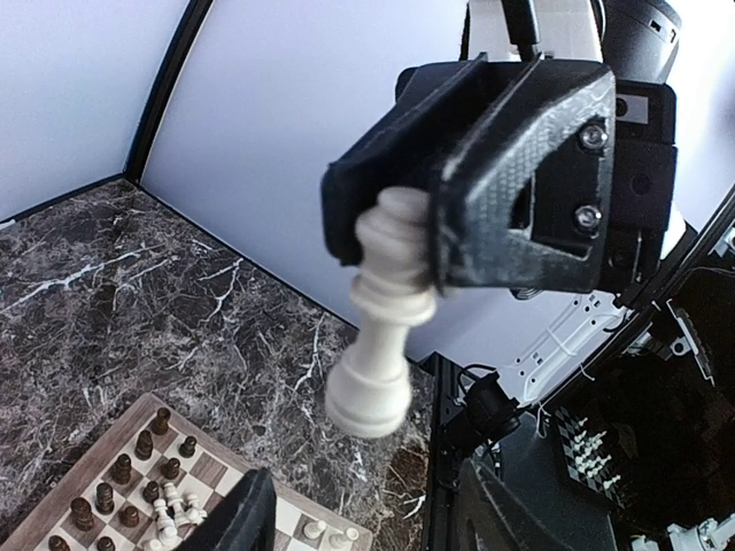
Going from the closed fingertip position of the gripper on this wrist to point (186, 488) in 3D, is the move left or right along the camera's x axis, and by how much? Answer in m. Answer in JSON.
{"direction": "left", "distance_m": 0.160}

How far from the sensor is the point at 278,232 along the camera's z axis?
2.377 ft

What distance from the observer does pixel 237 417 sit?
428 mm

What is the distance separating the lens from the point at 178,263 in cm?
57.0

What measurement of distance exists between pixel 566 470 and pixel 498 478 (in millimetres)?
224

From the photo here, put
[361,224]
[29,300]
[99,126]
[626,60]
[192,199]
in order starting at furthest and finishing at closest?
[192,199] > [99,126] > [29,300] > [626,60] > [361,224]

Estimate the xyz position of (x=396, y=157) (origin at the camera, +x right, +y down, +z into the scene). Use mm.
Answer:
(7, -22, 69)

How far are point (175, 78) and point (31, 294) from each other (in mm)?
482

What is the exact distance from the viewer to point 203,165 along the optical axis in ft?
2.302

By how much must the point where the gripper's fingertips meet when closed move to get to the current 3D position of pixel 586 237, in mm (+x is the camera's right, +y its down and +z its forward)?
(60, -65, 2)

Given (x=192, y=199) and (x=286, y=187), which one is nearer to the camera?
(x=286, y=187)

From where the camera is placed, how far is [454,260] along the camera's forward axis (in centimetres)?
5.5

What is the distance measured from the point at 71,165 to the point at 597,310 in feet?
2.677

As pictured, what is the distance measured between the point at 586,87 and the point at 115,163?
802 mm

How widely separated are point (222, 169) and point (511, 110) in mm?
713

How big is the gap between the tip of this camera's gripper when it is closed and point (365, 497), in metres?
0.399

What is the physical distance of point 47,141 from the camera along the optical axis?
1.453 feet

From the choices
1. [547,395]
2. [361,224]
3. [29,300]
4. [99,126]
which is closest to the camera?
[361,224]

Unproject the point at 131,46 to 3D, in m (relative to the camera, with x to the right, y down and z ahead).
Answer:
(-0.369, -0.376, 0.494)

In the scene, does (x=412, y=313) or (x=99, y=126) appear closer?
(x=412, y=313)

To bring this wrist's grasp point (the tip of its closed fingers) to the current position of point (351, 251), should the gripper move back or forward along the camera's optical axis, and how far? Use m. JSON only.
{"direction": "back", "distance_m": 0.024}

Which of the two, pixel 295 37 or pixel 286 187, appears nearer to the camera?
pixel 295 37

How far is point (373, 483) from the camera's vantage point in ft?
1.482

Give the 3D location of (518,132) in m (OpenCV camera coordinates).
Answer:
(0.027, -0.025, 0.060)

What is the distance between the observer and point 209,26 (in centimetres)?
58.6

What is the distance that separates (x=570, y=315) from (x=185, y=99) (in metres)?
0.740

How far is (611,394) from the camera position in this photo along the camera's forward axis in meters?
0.780
